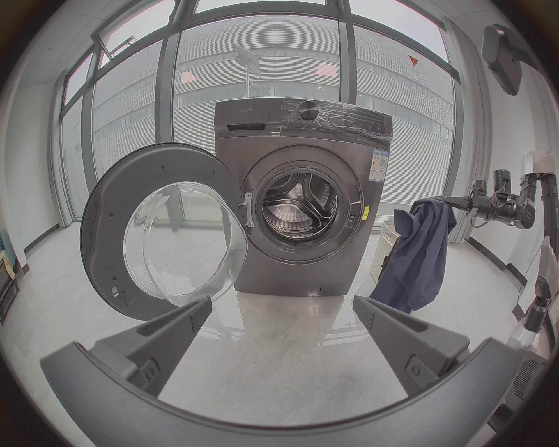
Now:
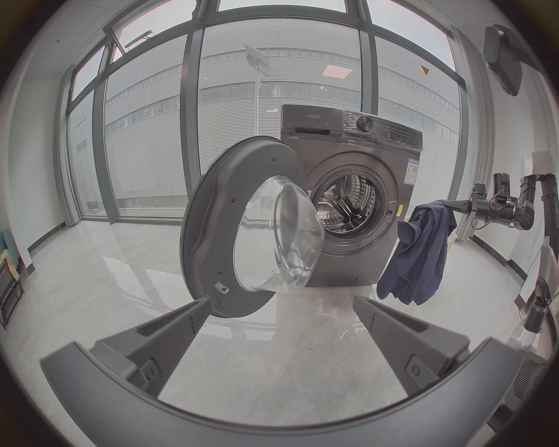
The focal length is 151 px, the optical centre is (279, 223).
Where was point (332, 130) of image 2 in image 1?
[268, 123]
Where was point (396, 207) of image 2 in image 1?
[361, 209]
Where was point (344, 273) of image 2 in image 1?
[306, 283]
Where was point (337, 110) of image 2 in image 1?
[274, 99]
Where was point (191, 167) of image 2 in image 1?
hidden
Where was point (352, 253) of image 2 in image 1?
[310, 261]
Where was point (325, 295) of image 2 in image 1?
[286, 304]
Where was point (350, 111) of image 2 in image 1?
[291, 99]
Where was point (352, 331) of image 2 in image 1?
[308, 348]
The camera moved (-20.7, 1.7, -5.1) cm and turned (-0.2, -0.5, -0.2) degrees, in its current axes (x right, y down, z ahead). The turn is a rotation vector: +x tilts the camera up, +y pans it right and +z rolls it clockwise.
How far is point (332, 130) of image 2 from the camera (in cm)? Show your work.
Match in image 1: (268, 123)
Lens distortion: too large to triangulate
Depth by eye ≈ 44.6 cm
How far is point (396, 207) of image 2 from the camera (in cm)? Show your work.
Match in image 1: (361, 209)
Lens distortion: too large to triangulate
Depth by eye ≈ 55.9 cm
